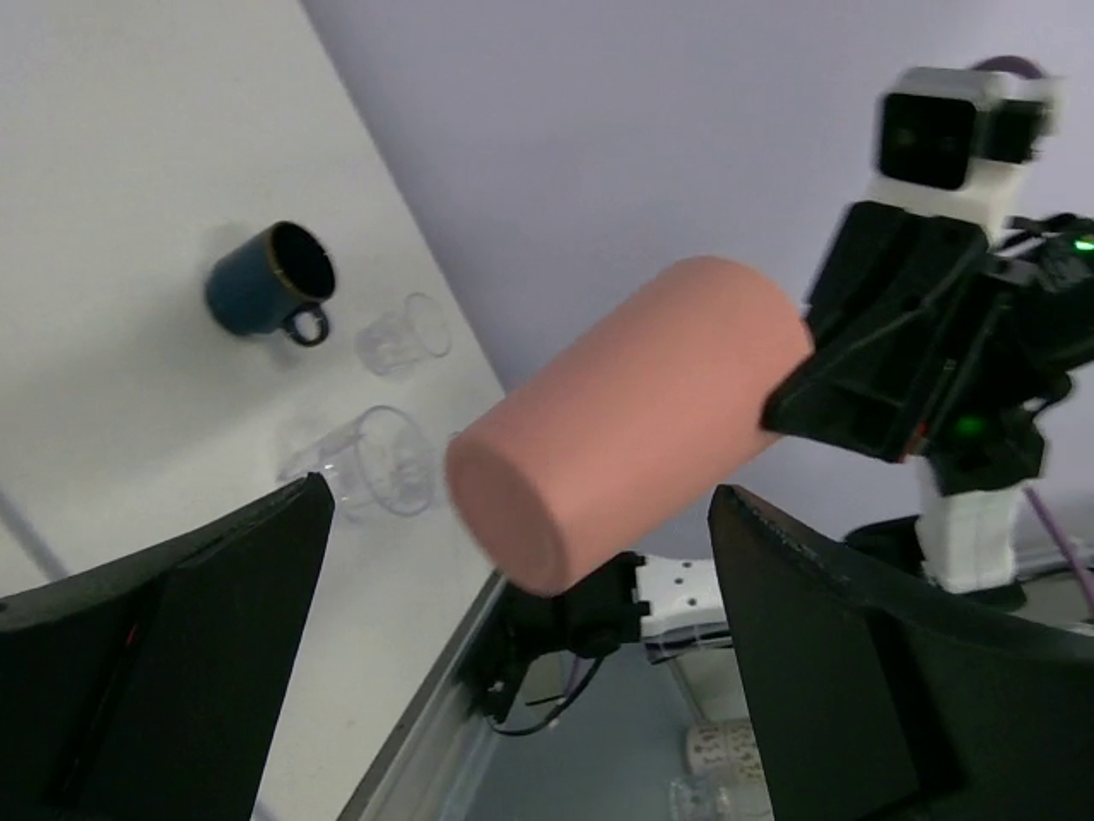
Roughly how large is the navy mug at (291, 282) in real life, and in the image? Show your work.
Actual size ~ 8.4 cm
Edge pixels: (213, 270), (334, 290)
Size in pixels = sqrt((334 - 213)**2 + (290 - 270)**2) = 123 px
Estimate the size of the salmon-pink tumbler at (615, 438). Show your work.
Actual size ~ 14.1 cm
Edge pixels: (481, 546), (789, 299)
Size in pixels = sqrt((789 - 481)**2 + (546 - 299)**2) = 395 px
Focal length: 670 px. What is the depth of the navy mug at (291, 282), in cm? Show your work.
Depth = focal length * actual size / size in pixels = 670 * 8.4 / 123 = 45.8 cm
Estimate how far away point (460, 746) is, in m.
0.56
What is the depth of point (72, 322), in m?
0.40
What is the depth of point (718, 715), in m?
1.06
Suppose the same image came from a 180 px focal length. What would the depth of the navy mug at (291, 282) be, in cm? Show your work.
Depth = focal length * actual size / size in pixels = 180 * 8.4 / 123 = 12.3 cm
